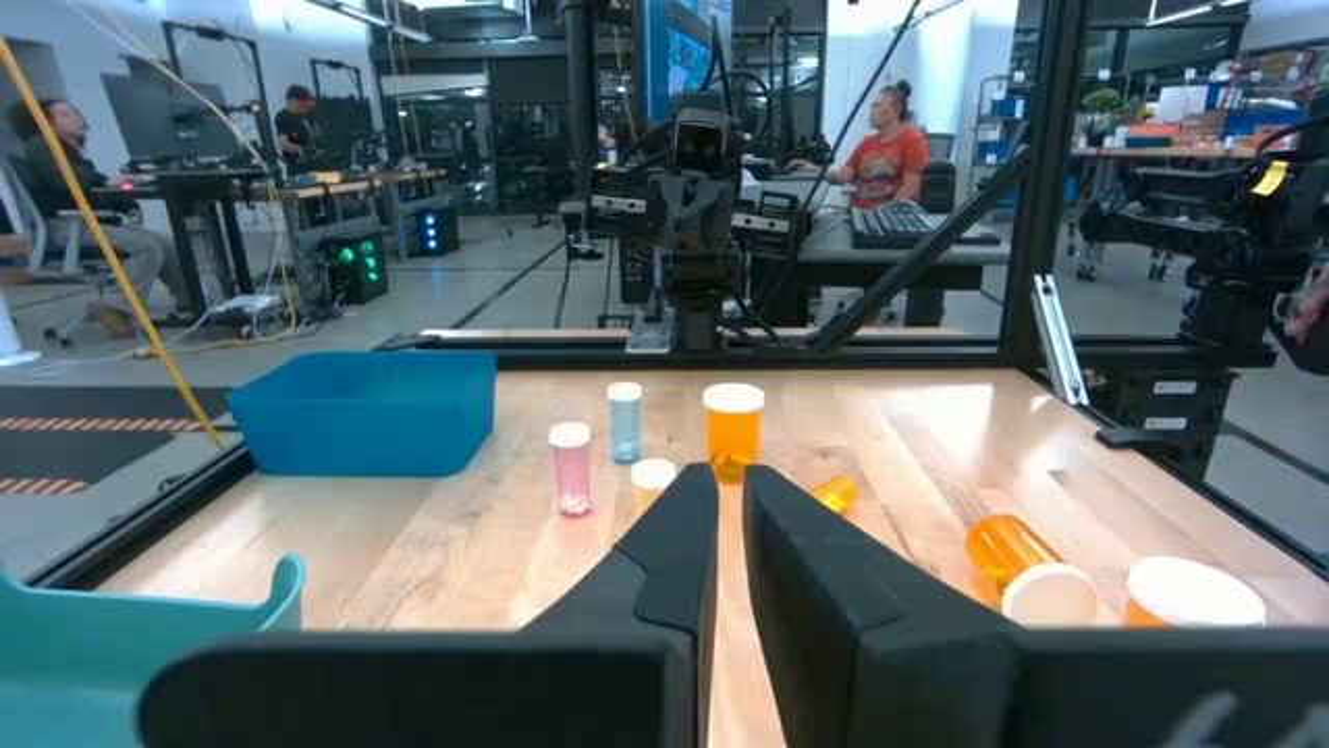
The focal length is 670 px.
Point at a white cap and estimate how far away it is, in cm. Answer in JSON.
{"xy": [1178, 589], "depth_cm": 27.7}
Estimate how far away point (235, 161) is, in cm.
388.2
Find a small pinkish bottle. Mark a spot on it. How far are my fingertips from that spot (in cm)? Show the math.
Where the fingertips would meet: at (732, 497), depth ~ 11.0 cm
Small pinkish bottle: at (570, 435), depth ~ 45.2 cm
Forward = object depth - fingertip depth = 45.2 - 11.0 = 34.2 cm
Right of the fingertips ~ -7.7 cm
Down from the fingertips ~ 1.8 cm
Total distance = sqrt(forward**2 + right**2 + down**2) = sqrt(34.2**2 + (-7.7)**2 + 1.8**2) = 35.1 cm
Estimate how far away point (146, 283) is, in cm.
380.3
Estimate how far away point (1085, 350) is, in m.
0.749
